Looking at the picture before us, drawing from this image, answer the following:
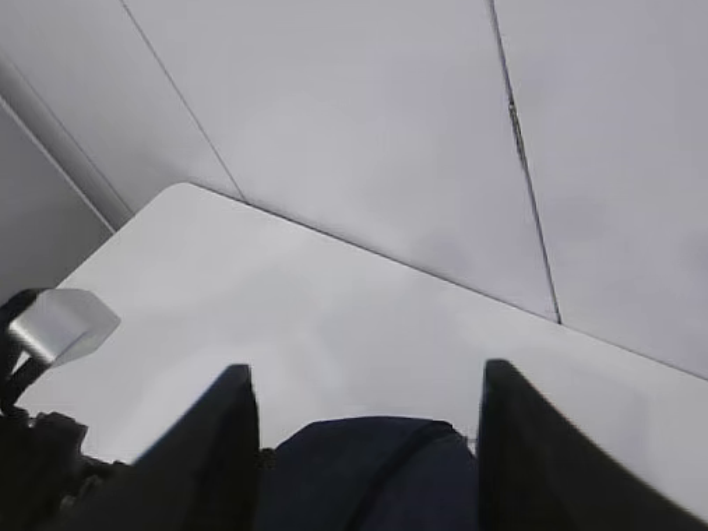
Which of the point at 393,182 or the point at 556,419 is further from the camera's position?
the point at 393,182

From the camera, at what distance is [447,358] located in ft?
1.75

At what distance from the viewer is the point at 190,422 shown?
0.10m

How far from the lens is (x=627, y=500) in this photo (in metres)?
0.08

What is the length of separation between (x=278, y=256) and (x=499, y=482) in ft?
1.92

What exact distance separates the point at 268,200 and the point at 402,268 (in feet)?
0.59

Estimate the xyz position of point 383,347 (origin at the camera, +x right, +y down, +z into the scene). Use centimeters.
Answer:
(2.4, 6.7, 56.1)

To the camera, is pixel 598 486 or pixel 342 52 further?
pixel 342 52

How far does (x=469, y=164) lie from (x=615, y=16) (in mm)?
155

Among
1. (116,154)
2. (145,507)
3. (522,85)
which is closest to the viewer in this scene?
(145,507)

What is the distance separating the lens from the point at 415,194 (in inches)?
20.14

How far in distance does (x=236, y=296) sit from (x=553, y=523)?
0.60m

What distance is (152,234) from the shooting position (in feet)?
2.57

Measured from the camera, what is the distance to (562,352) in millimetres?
500

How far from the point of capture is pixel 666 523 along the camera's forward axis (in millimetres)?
72

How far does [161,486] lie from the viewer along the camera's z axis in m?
0.08

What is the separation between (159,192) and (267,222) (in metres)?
0.27

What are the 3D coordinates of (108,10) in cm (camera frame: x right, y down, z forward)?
(-21.5, -22.3, 60.9)

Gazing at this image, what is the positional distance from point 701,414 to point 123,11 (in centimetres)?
54.4

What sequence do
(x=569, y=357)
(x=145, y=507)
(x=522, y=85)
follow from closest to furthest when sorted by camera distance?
(x=145, y=507) → (x=522, y=85) → (x=569, y=357)

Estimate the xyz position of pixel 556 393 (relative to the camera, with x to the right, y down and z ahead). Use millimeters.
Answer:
(143, 90, 481)

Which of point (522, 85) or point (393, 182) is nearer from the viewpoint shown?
point (522, 85)

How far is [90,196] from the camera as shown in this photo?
1.11 meters
